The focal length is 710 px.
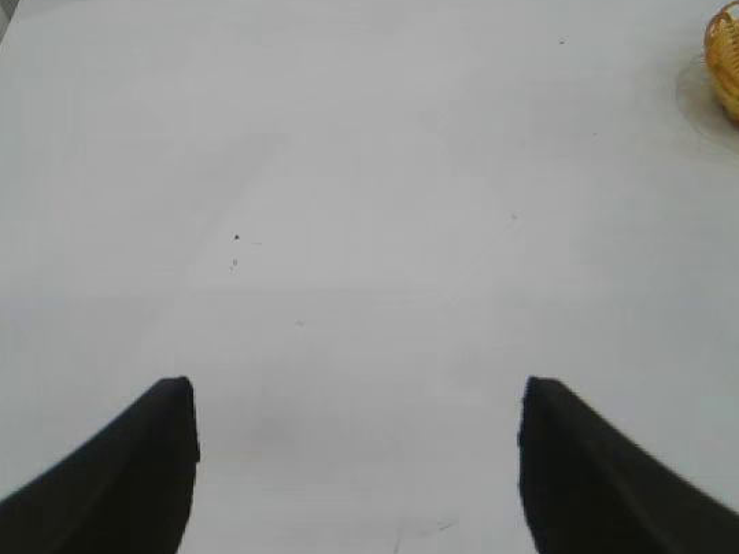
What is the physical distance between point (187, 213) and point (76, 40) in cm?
21.4

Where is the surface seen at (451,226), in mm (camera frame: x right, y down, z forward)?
(50, -31, 435)

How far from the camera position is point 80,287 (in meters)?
0.418

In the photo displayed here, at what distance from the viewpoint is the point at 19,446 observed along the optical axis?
36.2cm

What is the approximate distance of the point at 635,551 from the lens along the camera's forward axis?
0.260ft

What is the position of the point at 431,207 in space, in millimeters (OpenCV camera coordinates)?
(39, -43, 444)

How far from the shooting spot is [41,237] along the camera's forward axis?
0.440 m

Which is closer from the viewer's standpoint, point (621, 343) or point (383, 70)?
point (621, 343)

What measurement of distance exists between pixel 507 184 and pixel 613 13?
0.668 feet

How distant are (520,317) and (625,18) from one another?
29.3 cm

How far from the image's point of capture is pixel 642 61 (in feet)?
1.706

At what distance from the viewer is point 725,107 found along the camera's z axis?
0.488 meters

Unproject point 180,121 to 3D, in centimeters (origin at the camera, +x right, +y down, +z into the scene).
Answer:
(-13.3, -11.0, 49.7)

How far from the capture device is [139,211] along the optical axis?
450 mm

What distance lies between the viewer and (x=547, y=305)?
0.400m

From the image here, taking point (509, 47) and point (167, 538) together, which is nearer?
point (167, 538)

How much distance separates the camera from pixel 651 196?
444 mm

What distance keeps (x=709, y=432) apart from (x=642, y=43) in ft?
1.015

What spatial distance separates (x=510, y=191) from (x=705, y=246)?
0.384 ft

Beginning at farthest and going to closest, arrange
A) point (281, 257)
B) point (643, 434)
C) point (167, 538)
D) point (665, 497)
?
point (281, 257) → point (643, 434) → point (167, 538) → point (665, 497)

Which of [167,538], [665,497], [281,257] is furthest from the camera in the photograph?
[281,257]

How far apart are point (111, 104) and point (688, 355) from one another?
413 mm

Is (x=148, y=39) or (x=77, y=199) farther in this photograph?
(x=148, y=39)
